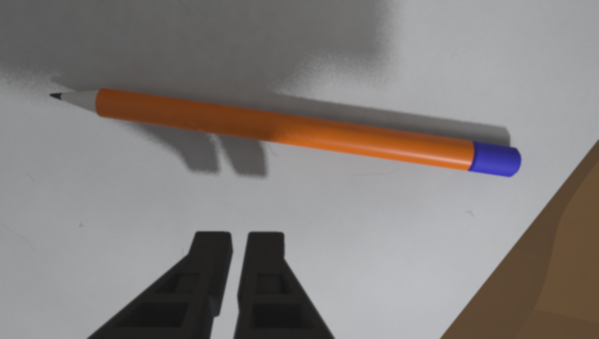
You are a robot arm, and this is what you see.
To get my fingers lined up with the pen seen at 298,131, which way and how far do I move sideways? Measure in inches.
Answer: 0.6 to the right
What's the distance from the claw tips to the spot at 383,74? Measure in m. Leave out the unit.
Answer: 0.056
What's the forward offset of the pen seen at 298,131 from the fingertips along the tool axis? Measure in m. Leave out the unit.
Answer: 0.014
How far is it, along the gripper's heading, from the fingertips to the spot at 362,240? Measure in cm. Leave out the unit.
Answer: 1.4
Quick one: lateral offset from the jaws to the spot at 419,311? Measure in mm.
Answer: 52 to the right
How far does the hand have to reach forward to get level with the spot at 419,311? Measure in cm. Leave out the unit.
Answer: 0.9
